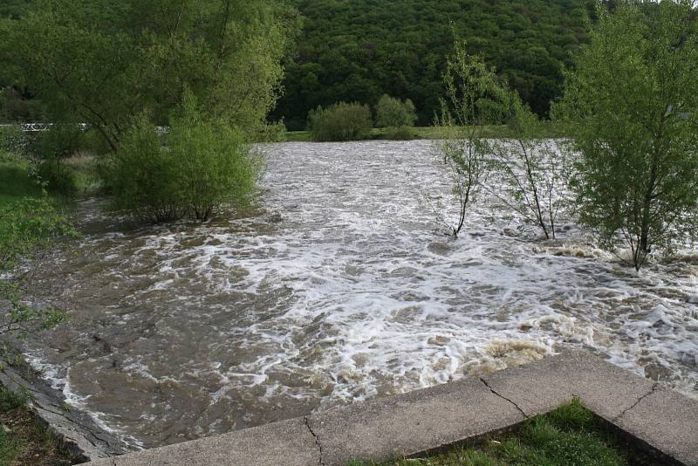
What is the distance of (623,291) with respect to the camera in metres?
9.72

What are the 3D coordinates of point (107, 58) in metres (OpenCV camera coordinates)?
(-9.07, -6.58, 21.50)

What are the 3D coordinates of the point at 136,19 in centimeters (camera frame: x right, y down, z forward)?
(-862, -866, 2320)

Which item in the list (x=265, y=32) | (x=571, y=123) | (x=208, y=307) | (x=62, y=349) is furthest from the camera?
(x=265, y=32)

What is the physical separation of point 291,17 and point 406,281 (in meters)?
39.3

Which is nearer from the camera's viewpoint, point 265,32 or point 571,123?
point 571,123

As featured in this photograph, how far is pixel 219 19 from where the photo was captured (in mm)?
23031

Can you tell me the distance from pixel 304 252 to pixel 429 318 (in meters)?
5.01

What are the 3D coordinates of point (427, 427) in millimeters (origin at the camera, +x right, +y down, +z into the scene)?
(609, 1513, 4457)

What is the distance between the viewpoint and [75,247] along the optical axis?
1458 centimetres

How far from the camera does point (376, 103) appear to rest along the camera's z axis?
7950 centimetres

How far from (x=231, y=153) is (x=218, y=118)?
4720 millimetres

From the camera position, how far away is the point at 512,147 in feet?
44.9

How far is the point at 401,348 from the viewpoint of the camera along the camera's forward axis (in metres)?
7.92

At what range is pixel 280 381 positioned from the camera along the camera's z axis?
23.4 feet

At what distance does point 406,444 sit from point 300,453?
2.56ft

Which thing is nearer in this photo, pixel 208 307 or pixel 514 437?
pixel 514 437

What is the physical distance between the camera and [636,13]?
11383 mm

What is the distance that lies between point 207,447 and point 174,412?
7.65 feet

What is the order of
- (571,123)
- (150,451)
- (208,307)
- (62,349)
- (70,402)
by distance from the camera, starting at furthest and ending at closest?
1. (571,123)
2. (208,307)
3. (62,349)
4. (70,402)
5. (150,451)

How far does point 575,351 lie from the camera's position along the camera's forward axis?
5828 millimetres

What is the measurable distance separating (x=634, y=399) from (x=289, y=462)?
9.59ft

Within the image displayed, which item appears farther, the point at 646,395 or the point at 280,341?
the point at 280,341
